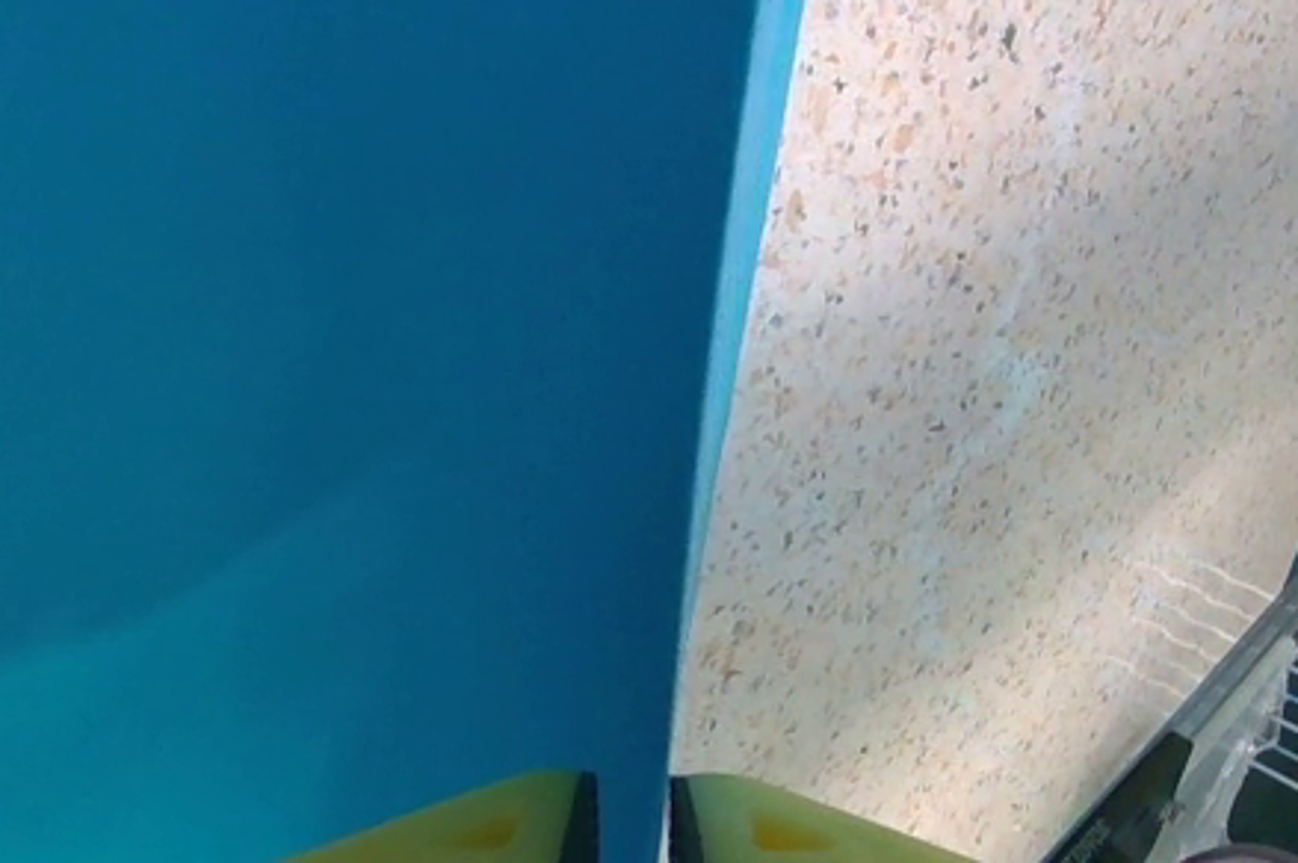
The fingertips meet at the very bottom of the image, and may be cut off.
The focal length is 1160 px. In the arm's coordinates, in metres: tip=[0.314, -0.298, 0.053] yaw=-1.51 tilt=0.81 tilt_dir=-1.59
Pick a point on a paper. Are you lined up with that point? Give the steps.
Paper: pixel (326, 226)
Where the gripper would land if lowered straight down: (348, 595)
Error right in the picture ~ 0.003 m
Error up in the picture ~ 0.039 m
Picture right, in the arm's axes = (cos(yaw), sin(yaw)) = (cos(-1.51), sin(-1.51)) = (0.061, -0.998)
Picture up, in the arm's axes = (-sin(yaw), cos(yaw)) = (0.998, 0.061)
Move = error right * picture right + error up * picture up = 0.003 * (0.061, -0.998) + 0.039 * (0.998, 0.061) = (0.039, -0.001) m
Goal = tip + move = (0.314, -0.298) + (0.039, -0.001) = (0.353, -0.299) m
Distance to move = sqrt(0.039**2 + (-0.001)**2) = 0.039 m
Lined up (within 0.02 m)? 0.039 >= 0.02, so no
